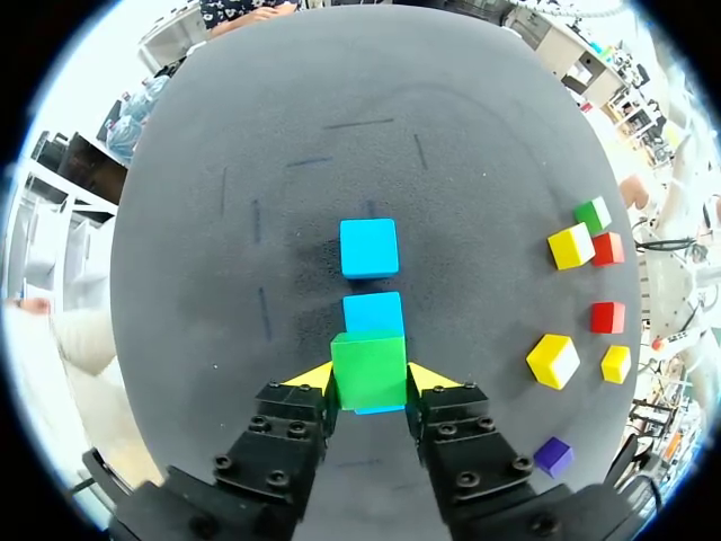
Input: Roughly how far is point (205, 131) from the green cube at (370, 370) in the actual scene?
Options: 26.4 cm | 12.7 cm | 38.1 cm | 18.3 cm
Output: 26.4 cm
Input: Find which of the green cube at (370, 370) and point (203, 374) lies farther from the camera.
Options: the green cube at (370, 370) | point (203, 374)
Output: point (203, 374)
Input: What's the depth to point (399, 209)?
Options: 16.1 cm | 31.1 cm
Output: 16.1 cm
Input: what depth is point (573, 275) at
Options: 16.2 cm | 33.5 cm | 69.3 cm
Output: 16.2 cm
Input: please estimate depth for point (432, 78)
Options: 18.3 cm | 35.5 cm
Output: 18.3 cm
